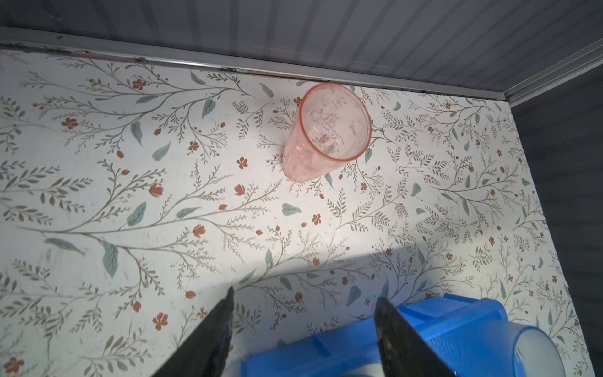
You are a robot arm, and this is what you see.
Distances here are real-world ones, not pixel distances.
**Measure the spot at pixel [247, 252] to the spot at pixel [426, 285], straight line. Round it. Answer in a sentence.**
From the spot at pixel [247, 252] to the spot at pixel [426, 285] it is 32 cm.

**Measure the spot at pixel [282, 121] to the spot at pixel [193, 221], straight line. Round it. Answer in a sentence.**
From the spot at pixel [282, 121] to the spot at pixel [193, 221] it is 20 cm.

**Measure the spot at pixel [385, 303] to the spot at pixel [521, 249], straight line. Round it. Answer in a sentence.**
From the spot at pixel [385, 303] to the spot at pixel [521, 249] it is 60 cm.

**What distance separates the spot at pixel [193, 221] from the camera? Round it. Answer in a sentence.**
The depth of the spot at pixel [193, 221] is 29 cm.

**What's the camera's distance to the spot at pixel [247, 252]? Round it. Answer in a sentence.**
The depth of the spot at pixel [247, 252] is 30 cm.

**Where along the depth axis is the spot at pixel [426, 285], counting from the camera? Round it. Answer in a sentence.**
The spot at pixel [426, 285] appears at a camera distance of 38 cm.

